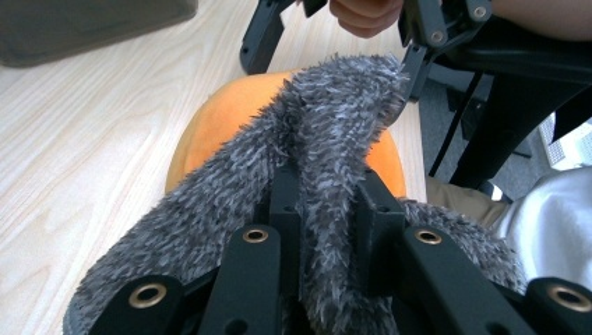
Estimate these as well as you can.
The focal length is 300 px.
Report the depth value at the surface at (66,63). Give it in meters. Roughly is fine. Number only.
0.27
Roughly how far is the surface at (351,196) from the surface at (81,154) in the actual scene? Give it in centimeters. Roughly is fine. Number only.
22
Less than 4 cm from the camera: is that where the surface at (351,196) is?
no
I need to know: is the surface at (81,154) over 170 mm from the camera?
yes
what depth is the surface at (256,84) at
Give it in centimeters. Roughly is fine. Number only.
15
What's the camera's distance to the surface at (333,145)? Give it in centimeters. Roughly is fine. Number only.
9
